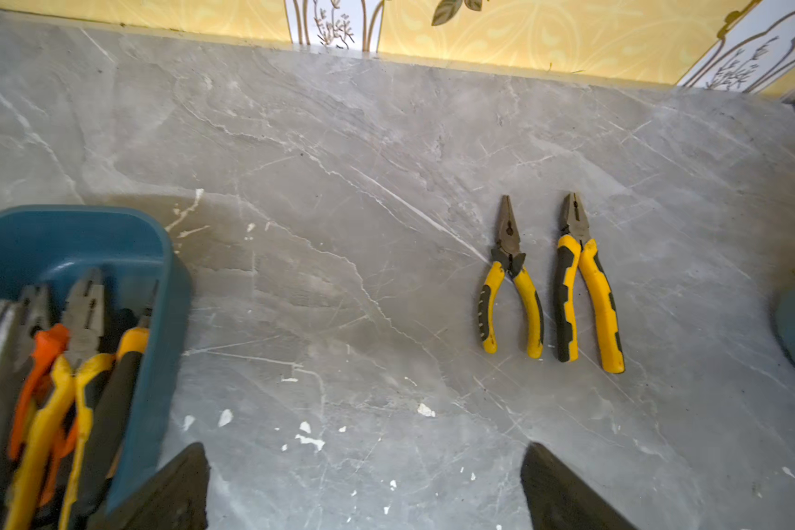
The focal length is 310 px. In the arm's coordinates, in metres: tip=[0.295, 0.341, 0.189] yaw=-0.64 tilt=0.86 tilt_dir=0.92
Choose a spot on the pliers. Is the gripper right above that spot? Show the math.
Pliers: at (508, 259)
Going straight down, the gripper lands at: (357, 435)
Gap right in the image ≈ 0.149 m
Gap up in the image ≈ 0.150 m
Image right, in the arm's axes = (cos(yaw), sin(yaw)) = (cos(-0.64), sin(-0.64)) = (0.802, -0.597)
Image up, in the arm's axes = (-sin(yaw), cos(yaw)) = (0.597, 0.802)
Move = gap right * image right + gap up * image up = 0.149 * (0.802, -0.597) + 0.150 * (0.597, 0.802) = (0.209, 0.031) m
New position = tip + move = (0.295, 0.341) + (0.209, 0.031) = (0.504, 0.372) m
Distance to move = sqrt(0.209^2 + 0.031^2) = 0.211 m
Lined up (within 0.02 m)? 0.211 >= 0.02, so no
